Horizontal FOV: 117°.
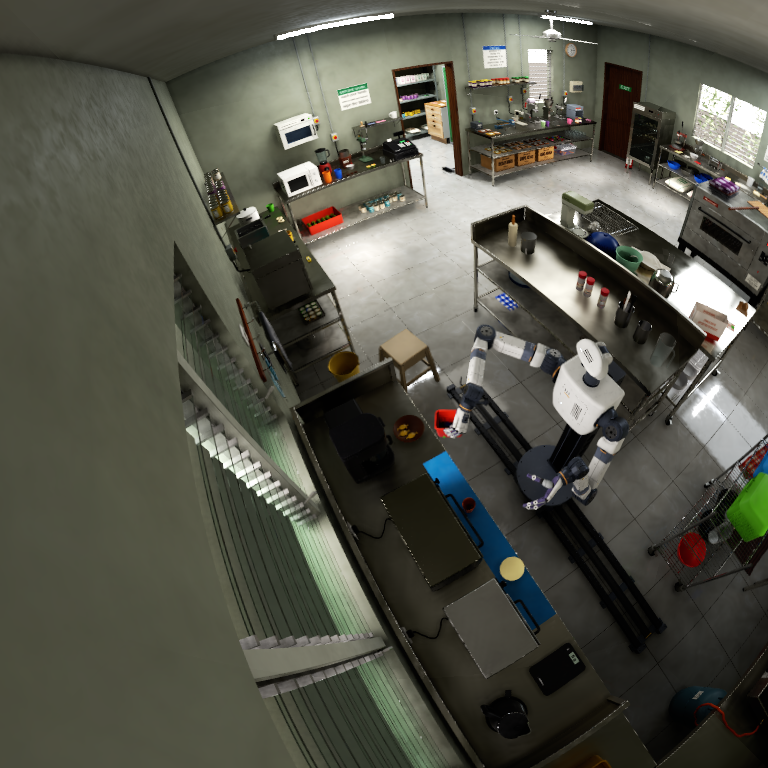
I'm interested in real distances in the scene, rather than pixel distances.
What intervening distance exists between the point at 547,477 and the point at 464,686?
149.8 centimetres

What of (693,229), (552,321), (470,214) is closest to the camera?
(552,321)

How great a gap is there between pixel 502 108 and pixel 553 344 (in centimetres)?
479.0

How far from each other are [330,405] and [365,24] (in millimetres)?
4941

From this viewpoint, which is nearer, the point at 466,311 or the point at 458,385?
the point at 458,385

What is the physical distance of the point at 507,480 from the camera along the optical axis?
8.640ft

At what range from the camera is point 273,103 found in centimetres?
370.8

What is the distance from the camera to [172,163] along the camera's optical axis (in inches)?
62.24

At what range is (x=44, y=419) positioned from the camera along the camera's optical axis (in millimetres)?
231

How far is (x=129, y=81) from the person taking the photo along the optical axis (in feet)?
3.268

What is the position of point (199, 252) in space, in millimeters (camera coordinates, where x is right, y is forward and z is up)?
(-815, 1456, 581)

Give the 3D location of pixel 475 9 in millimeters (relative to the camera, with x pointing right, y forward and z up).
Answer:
(1092, 2798, 4470)

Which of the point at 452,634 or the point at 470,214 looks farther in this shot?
the point at 470,214

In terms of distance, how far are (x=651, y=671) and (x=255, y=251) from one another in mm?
4251

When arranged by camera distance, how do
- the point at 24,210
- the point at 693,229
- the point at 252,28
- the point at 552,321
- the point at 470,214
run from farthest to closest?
the point at 470,214, the point at 693,229, the point at 552,321, the point at 252,28, the point at 24,210

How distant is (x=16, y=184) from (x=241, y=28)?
1.872 m

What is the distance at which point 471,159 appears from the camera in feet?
18.225

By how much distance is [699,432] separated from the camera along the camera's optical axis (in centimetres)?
246.5

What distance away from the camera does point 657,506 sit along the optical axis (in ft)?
7.321

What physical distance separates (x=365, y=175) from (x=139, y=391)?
18.264 feet

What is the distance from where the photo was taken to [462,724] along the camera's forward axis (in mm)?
1113

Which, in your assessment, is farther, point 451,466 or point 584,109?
point 584,109

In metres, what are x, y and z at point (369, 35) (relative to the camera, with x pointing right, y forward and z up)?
(-0.191, 3.448, 4.590)
